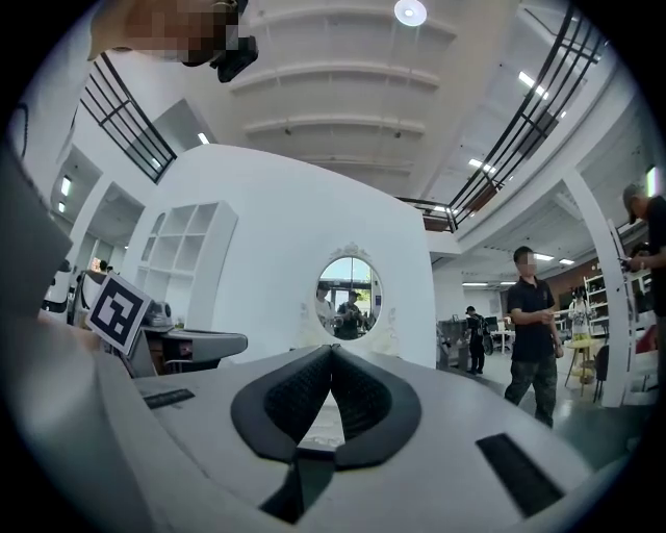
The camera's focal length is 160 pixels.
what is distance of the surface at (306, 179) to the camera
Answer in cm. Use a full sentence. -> The range from the camera to the surface at (306, 179) is 140.9 cm.
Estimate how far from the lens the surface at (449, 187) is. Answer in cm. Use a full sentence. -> From the lens, the surface at (449, 187) is about 418.7 cm away.
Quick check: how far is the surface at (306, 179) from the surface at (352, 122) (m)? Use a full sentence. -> The straight-line distance between the surface at (306, 179) and the surface at (352, 122) is 3.861 m.
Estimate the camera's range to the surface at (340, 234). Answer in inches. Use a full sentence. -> The surface at (340, 234) has a depth from the camera of 46.9 in.
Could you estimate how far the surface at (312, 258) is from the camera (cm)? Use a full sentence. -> Along the camera's viewing axis, the surface at (312, 258) is 113.2 cm out.
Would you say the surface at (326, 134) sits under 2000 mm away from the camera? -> nope
